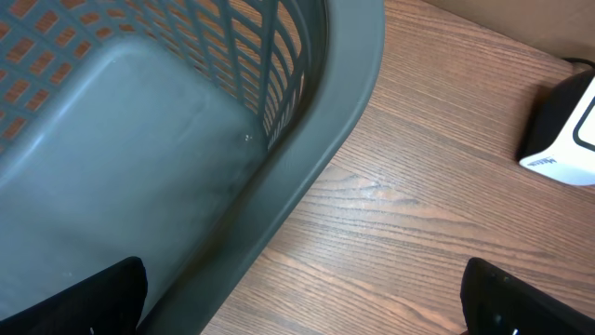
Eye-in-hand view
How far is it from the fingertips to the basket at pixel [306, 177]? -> The gap is 34 millimeters.
